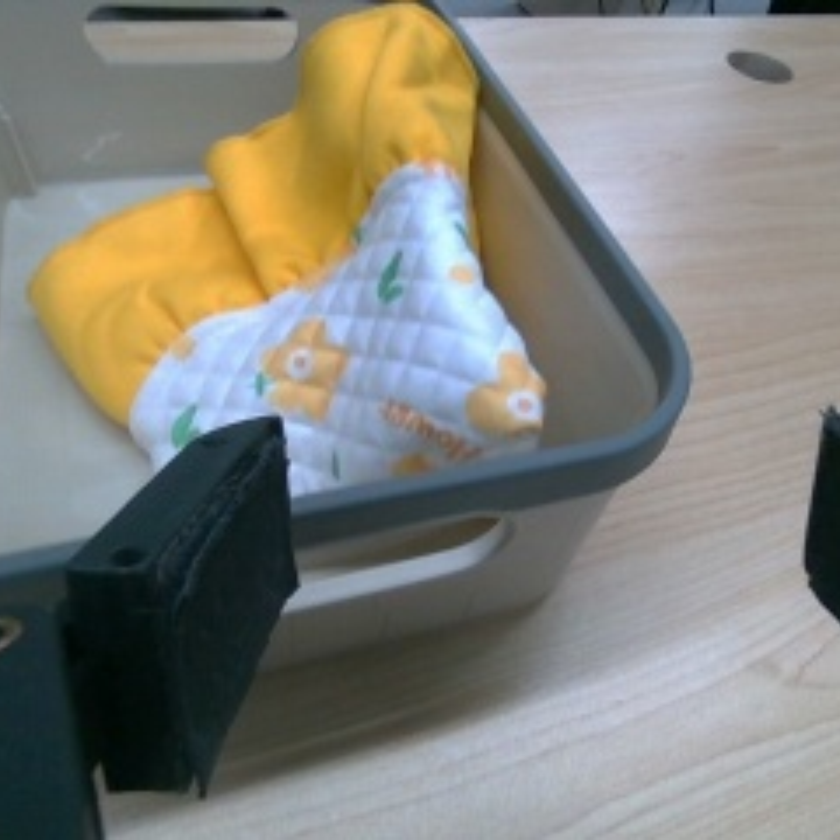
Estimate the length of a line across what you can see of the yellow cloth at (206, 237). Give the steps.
Actual span ≈ 16.9 cm
Endpoints: (56, 345), (464, 54)
Apparent span = √((464 - 56)² + (345 - 54)²) = 501 px
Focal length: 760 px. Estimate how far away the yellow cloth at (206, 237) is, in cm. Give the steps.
Depth = focal length × actual span / apparent span = 760 × 16.9 / 501 = 25.6 cm
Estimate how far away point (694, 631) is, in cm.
23.9
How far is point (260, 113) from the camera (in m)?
0.343
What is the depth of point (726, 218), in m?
0.401
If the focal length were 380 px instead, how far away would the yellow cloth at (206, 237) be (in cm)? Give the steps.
Depth = focal length × actual span / apparent span = 380 × 16.9 / 501 = 12.8 cm
